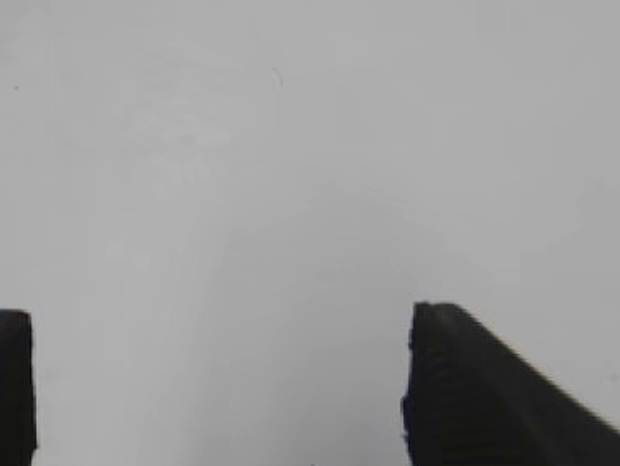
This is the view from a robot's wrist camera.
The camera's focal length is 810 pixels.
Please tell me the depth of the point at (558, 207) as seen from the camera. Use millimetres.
449 millimetres
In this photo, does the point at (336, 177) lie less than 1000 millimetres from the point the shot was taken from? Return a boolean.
true
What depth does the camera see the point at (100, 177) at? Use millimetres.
426 millimetres
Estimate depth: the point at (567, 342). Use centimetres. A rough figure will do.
40 centimetres
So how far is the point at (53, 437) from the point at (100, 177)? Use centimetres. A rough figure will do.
14 centimetres
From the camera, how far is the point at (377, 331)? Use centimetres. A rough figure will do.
39 centimetres
